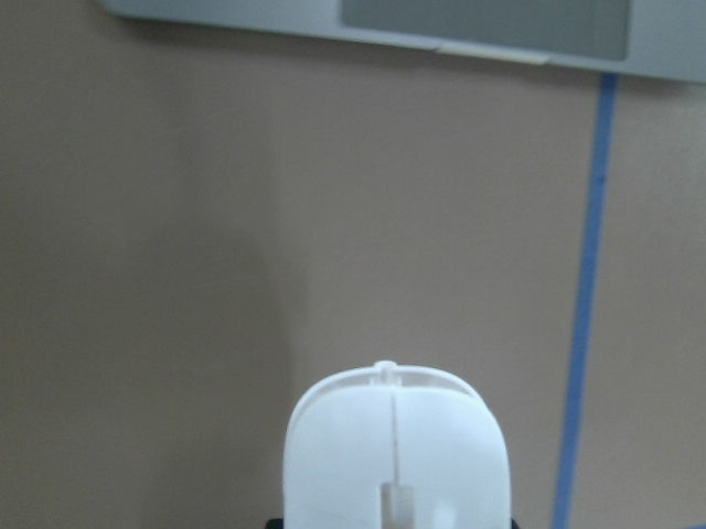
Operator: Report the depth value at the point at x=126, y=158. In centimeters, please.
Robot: 19.1 centimeters
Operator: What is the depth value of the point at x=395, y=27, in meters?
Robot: 0.208 meters
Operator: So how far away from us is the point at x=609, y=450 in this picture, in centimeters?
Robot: 28.3 centimeters
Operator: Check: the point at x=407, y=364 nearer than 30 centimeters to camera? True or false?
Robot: true
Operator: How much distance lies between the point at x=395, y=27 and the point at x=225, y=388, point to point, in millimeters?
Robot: 165 millimeters
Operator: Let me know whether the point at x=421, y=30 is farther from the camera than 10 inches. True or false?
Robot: false
